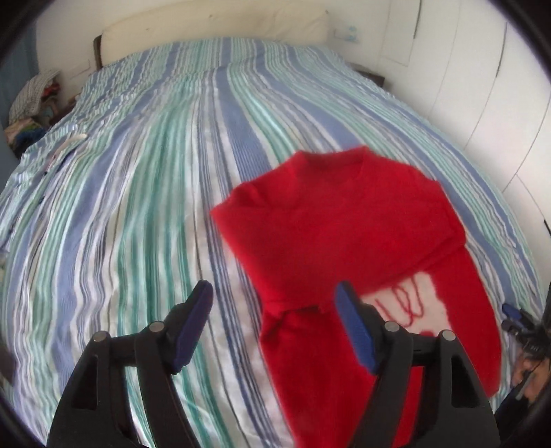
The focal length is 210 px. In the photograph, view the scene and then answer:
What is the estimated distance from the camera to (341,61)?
97.2 centimetres

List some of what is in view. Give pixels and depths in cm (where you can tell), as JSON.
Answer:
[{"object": "cream headboard", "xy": [213, 31]}, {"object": "striped bedspread", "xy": [144, 213], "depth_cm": 25.3}, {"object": "red sweater", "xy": [344, 241], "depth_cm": 24.0}, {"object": "white motif", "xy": [413, 303], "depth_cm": 19.5}]

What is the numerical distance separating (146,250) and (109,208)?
121mm

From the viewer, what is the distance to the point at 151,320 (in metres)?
0.175

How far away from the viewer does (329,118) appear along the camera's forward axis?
0.433 metres

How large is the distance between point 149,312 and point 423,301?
30.7 cm

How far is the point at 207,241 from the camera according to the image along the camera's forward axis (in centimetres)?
23.9

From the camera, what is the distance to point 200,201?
27.3 cm

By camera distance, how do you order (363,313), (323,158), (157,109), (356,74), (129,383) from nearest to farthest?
(363,313)
(129,383)
(323,158)
(157,109)
(356,74)

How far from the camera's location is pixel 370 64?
133.0 cm

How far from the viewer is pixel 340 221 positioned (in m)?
0.257

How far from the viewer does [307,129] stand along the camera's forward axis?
40.1cm

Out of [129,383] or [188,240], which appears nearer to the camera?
[129,383]

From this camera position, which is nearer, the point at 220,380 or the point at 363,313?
the point at 363,313

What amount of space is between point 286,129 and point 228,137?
0.116 meters

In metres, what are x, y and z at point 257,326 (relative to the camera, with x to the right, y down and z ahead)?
(-0.015, 0.094, 0.188)

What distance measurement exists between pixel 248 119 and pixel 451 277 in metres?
0.482

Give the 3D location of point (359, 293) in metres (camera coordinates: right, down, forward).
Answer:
(0.092, 0.069, 0.204)
